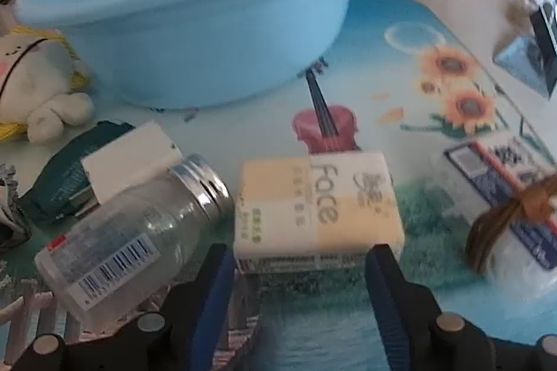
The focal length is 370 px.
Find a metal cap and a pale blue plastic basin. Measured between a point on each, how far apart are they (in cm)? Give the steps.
Metal cap: at (196, 175), depth ~ 14.1 cm
Pale blue plastic basin: at (206, 8), depth ~ 14.4 cm
Difference across the image ~ 7.1 cm
Depth difference = 14.4 - 14.1 = 0.3 cm
Total distance = sqrt(difference across the image**2 + depth difference**2) = sqrt(7.1**2 + 0.3**2) = 7.1 cm
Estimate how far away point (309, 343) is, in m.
0.120
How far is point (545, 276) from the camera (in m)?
0.097
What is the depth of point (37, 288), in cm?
13.7
